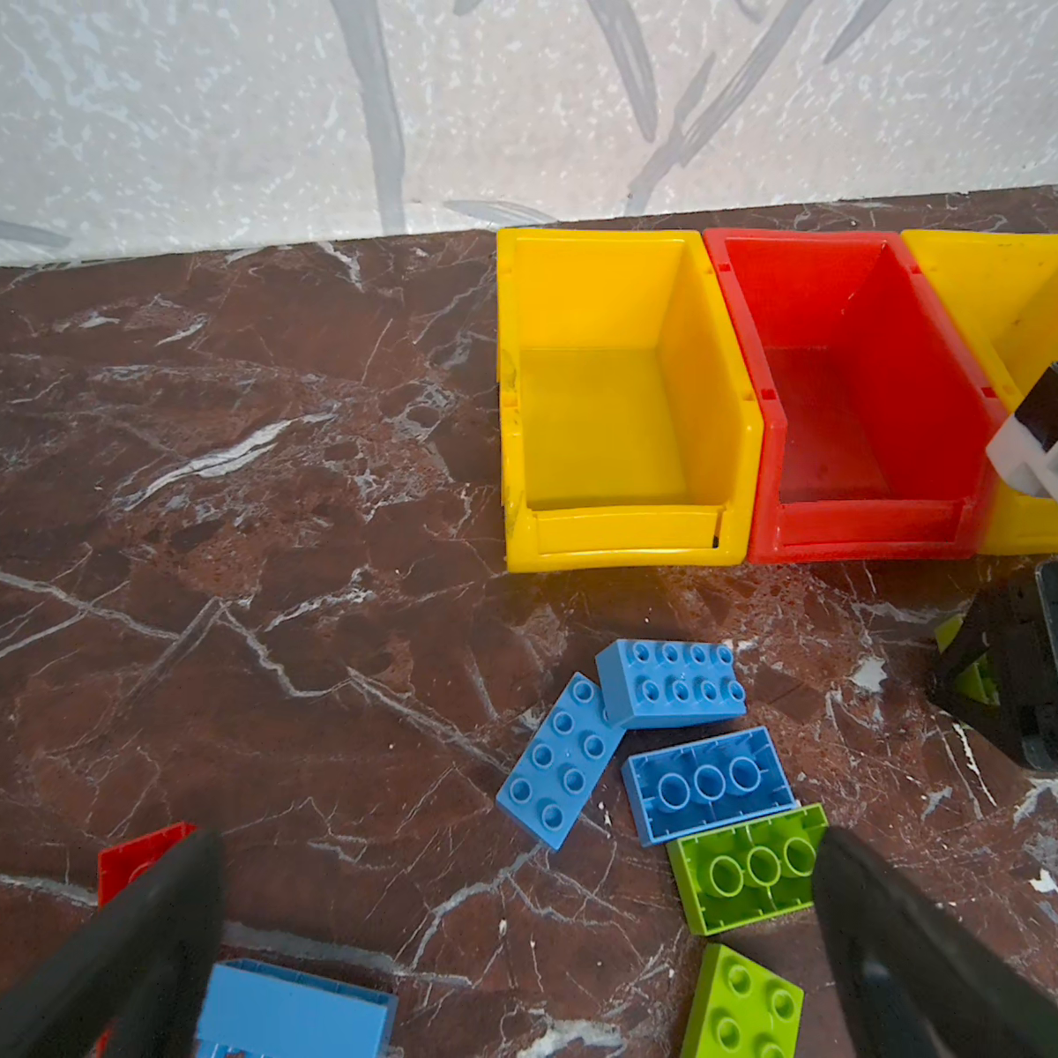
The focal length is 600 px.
<question>From the camera's viewpoint, would 'go left of the blue lego near 559,769' be a good hint for finding the green brick near 747,865?</question>
<answer>no</answer>
<question>In a horizontally flipped copy of this image, which side of the blue lego near 559,769 would the green brick near 747,865 be on, left or right?</question>
<answer>left</answer>
